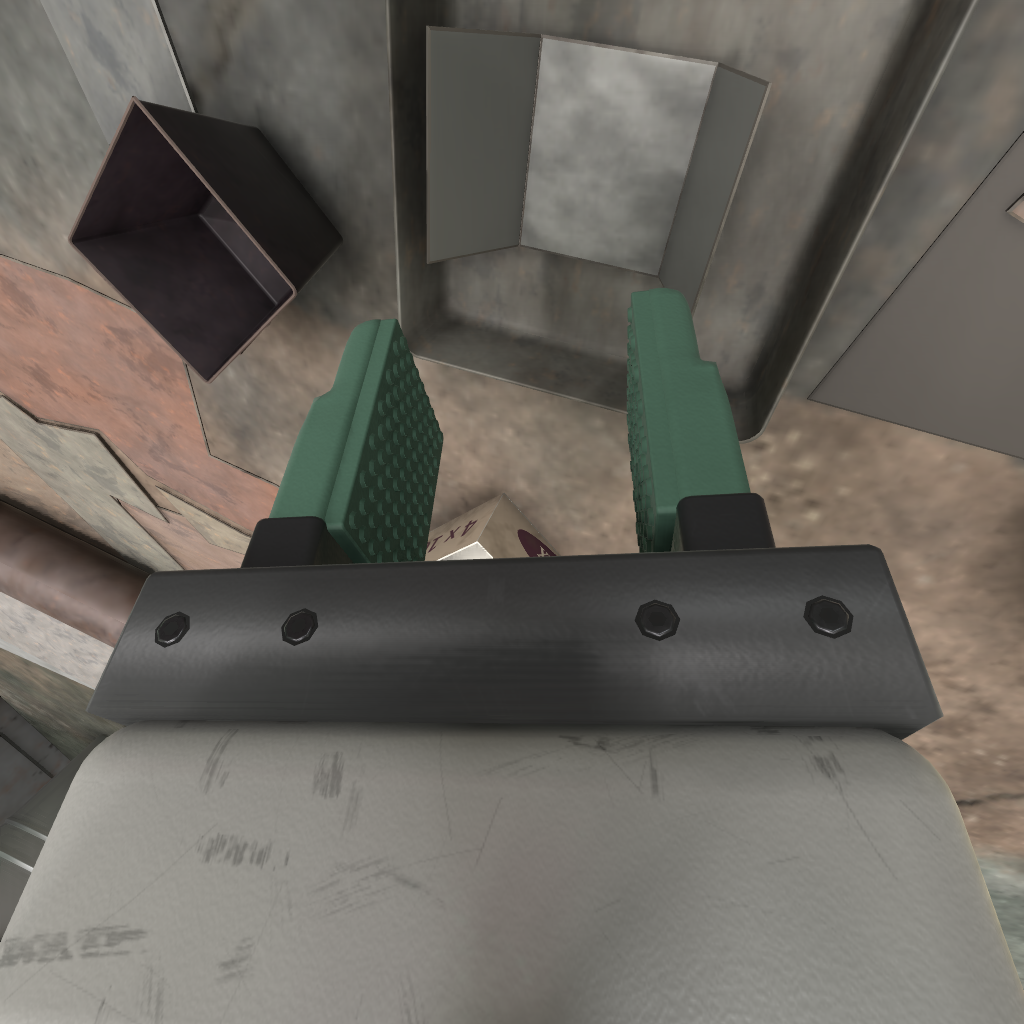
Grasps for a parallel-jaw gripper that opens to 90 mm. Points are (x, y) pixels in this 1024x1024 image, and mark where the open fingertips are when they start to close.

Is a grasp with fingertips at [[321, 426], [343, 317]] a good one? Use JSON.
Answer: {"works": false, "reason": "finger_hits_object"}

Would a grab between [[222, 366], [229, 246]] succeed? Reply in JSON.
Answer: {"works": true}

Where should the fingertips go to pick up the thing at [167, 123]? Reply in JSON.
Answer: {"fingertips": [[160, 93], [328, 324]]}

